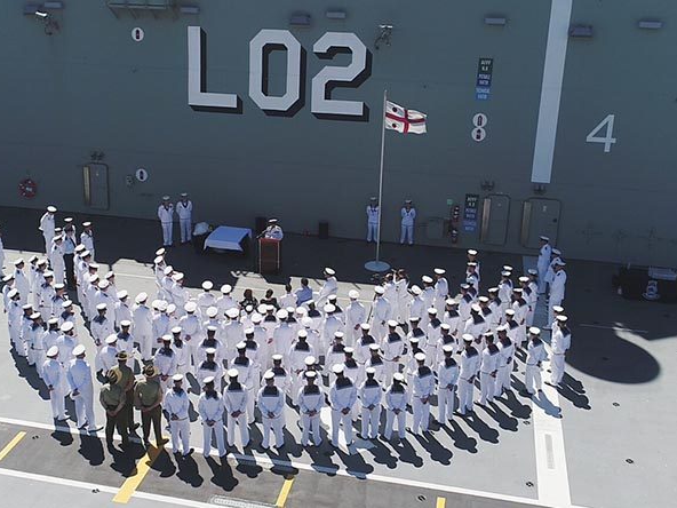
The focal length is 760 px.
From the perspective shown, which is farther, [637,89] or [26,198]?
[26,198]

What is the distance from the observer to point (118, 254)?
19.7 metres

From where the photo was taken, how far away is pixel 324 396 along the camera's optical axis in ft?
41.5

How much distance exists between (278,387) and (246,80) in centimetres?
1171

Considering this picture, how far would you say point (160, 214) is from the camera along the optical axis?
20.4 metres

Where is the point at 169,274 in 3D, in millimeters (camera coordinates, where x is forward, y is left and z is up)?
(15448, 3471, -412)

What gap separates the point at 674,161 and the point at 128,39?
15035 millimetres

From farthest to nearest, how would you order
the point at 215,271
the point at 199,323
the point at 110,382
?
the point at 215,271 > the point at 199,323 > the point at 110,382

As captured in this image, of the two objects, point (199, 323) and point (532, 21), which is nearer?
point (199, 323)

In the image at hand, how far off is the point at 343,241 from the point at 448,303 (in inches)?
304

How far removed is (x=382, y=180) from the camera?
21.1 m

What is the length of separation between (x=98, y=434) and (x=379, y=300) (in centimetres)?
600

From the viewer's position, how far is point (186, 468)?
35.9 ft

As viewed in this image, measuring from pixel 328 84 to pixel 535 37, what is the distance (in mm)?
5429

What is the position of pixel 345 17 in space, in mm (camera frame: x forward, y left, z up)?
(19925, -191, 6196)

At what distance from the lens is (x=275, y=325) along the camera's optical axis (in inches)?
520

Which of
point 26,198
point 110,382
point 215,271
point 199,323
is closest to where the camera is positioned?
point 110,382

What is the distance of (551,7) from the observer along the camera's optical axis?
19.2 metres

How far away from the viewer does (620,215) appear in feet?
67.1

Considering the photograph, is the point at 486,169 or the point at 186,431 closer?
the point at 186,431

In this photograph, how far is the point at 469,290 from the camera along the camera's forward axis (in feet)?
48.6

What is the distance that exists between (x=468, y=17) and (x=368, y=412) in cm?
1192

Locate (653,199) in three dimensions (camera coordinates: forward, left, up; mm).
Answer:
(20248, -8221, 1419)
